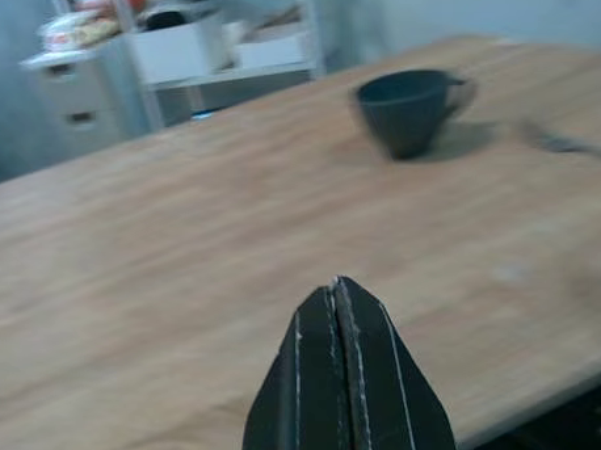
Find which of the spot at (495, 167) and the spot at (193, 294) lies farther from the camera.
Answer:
The spot at (495, 167).
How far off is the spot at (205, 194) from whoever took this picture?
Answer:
Around 0.533 m.
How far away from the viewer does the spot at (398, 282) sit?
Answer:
Around 0.337 m.
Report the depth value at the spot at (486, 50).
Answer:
Around 0.773 m.
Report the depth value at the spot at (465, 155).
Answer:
Around 0.474 m.
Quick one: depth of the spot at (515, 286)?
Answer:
Around 0.310 m.
